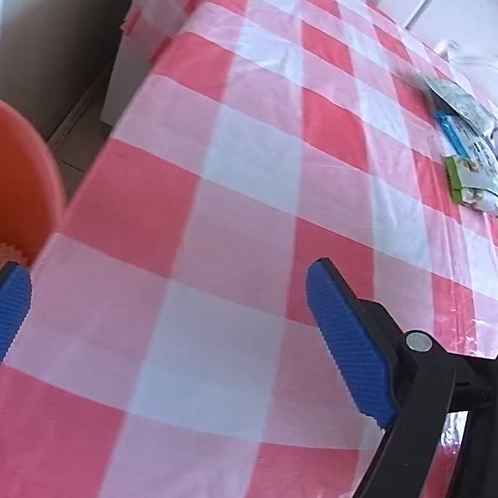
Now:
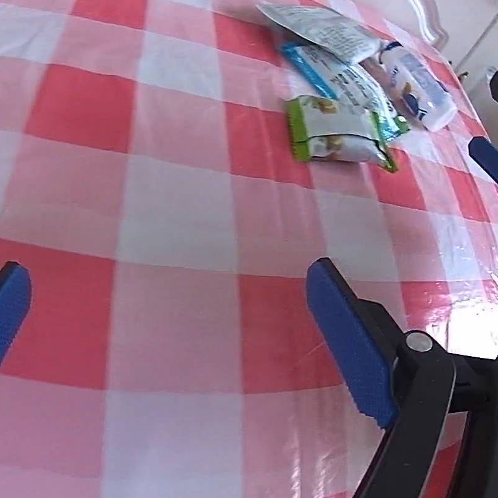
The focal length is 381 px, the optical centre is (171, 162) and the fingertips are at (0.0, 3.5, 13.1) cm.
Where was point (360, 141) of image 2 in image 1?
[492, 196]
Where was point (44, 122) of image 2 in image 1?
[313, 135]
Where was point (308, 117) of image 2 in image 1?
[461, 172]
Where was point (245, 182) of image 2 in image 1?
[429, 210]
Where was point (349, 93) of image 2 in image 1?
[479, 159]
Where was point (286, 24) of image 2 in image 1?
[442, 95]
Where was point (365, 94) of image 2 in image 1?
[489, 162]
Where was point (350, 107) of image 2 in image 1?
[485, 170]
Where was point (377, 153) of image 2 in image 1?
out of view
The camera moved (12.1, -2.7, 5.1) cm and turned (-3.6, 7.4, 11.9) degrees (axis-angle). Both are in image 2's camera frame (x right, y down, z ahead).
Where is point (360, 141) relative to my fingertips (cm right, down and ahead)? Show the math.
Same point in image 1: (492, 196)
Lens distortion: too large to triangulate
Depth by eye: about 22.1 cm
Right of the camera: about 12.0 cm
Down from the camera: about -1.4 cm
Offset = (right, down, depth) - fingertips = (12.0, -1.4, 22.1) - (0.0, 3.5, 13.1) = (12.0, -4.9, 9.0) cm
Between the fingers? no
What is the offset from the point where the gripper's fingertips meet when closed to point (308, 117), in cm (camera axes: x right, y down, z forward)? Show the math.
Same point in image 1: (461, 172)
Lens distortion: too large to triangulate
Depth by eye: about 23.5 cm
Right of the camera: about 8.9 cm
Down from the camera: about -2.9 cm
Offset = (right, down, depth) - fingertips = (8.9, -2.9, 23.5) - (0.0, 3.5, 13.1) = (8.9, -6.4, 10.4) cm
Between the fingers? no
